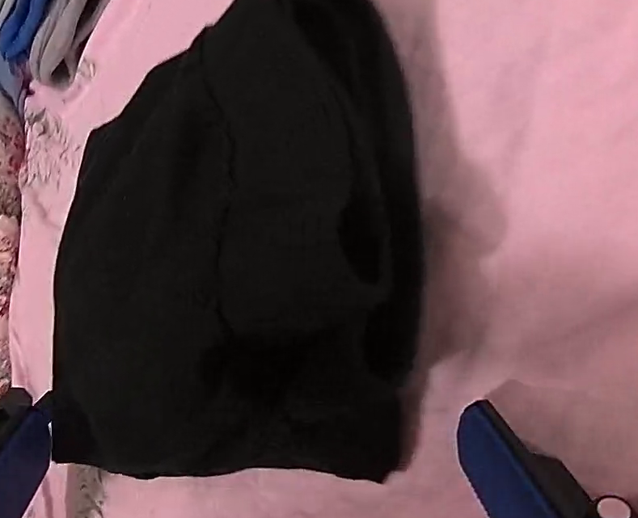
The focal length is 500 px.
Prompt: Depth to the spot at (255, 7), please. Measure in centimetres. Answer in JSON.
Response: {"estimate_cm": 13.8}

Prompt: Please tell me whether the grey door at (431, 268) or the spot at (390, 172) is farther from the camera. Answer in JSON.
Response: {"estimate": null}

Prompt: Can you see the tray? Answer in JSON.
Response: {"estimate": false}

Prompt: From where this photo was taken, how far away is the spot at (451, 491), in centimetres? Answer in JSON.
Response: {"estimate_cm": 12.2}

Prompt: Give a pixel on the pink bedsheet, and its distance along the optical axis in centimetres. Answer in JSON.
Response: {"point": [629, 145], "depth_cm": 10.3}

